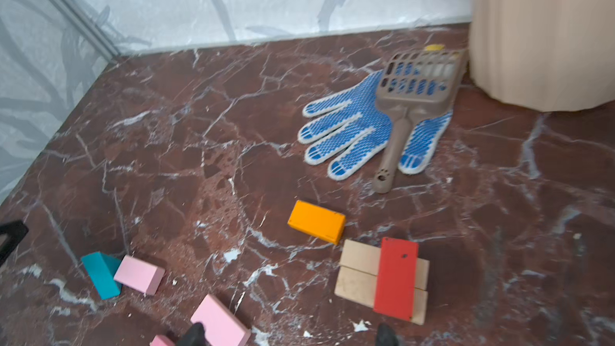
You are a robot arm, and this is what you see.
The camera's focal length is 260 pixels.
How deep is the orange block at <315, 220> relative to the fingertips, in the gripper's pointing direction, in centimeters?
17.6 centimeters from the fingertips.
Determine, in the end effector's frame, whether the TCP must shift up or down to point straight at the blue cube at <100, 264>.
For pointing at the blue cube at <100, 264>, the required vertical shift in the gripper's own frame is down.
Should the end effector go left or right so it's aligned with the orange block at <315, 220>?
I'd say right.
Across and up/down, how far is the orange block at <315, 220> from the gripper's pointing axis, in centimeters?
It's 3.3 centimeters to the right and 7.4 centimeters down in the gripper's frame.
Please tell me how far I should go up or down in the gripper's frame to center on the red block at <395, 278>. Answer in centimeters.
In the end effector's frame, the vertical correction needed to align with the red block at <395, 278> is 8.0 centimeters down.
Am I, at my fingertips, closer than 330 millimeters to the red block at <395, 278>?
Yes
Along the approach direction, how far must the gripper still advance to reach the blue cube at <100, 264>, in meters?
0.193 meters ahead.
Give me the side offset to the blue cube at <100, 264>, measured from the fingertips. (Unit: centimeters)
It's 23.0 centimeters to the left.
